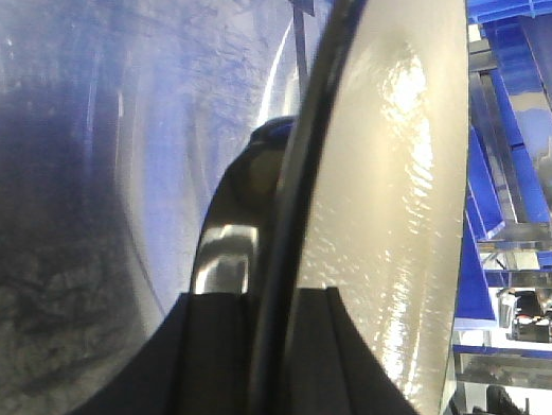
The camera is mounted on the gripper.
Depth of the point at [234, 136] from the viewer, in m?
0.31 m
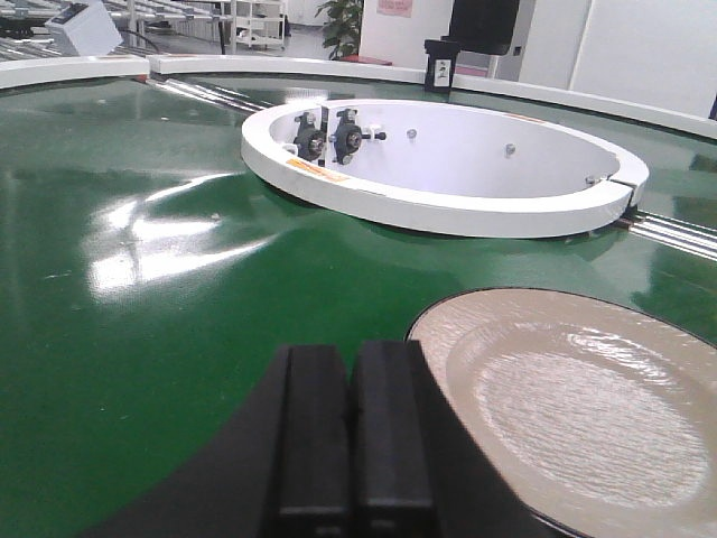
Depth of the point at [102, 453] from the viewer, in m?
0.28 m
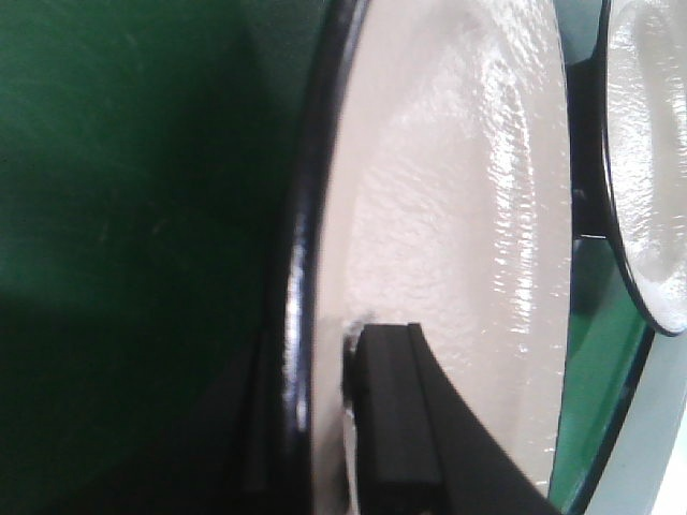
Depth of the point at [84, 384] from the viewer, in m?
0.12 m
